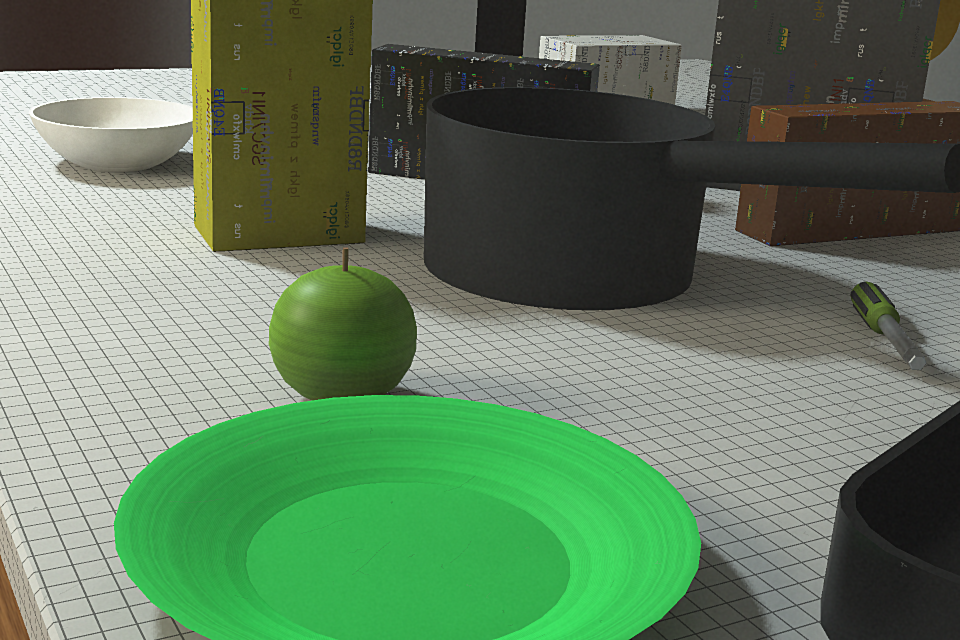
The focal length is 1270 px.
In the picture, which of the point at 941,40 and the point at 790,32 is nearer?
the point at 790,32

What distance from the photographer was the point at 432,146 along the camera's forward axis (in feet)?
2.390

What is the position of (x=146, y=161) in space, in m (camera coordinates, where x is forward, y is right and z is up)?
(0.929, -0.244, 0.116)

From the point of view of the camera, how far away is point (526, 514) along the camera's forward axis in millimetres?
470

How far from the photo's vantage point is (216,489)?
45.5cm

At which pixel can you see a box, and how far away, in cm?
[847, 207], 87.0 cm

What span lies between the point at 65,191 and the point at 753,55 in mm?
515

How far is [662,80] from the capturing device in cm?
126.5

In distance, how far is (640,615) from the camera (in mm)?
380

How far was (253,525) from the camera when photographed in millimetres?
448

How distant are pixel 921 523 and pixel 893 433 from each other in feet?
0.303

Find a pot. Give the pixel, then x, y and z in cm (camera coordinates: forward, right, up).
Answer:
(609, 194), at (68.3, 7.0, 6.8)

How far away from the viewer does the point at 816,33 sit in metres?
0.950

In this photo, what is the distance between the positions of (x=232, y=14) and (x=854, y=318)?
39.4 cm

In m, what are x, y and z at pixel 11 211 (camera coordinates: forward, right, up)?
(0.822, -0.303, 0.070)

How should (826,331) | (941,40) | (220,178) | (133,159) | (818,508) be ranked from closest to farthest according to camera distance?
(818,508) → (826,331) → (220,178) → (133,159) → (941,40)

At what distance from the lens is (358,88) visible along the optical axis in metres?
0.767

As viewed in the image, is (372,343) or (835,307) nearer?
(372,343)

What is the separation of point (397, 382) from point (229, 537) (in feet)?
0.453
